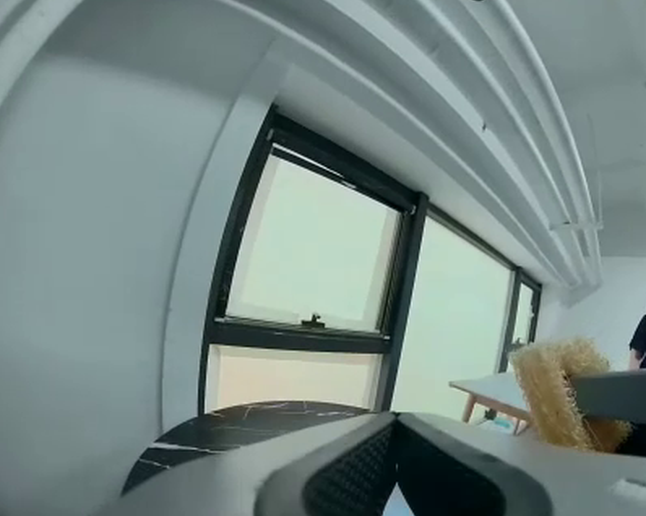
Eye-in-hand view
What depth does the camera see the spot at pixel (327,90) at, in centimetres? about 81.9cm
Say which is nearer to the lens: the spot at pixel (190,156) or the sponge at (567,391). the sponge at (567,391)
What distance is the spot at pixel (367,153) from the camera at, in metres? about 1.135m
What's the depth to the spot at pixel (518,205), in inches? about 54.5in
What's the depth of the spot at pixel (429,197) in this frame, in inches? about 53.5in
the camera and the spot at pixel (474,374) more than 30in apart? yes
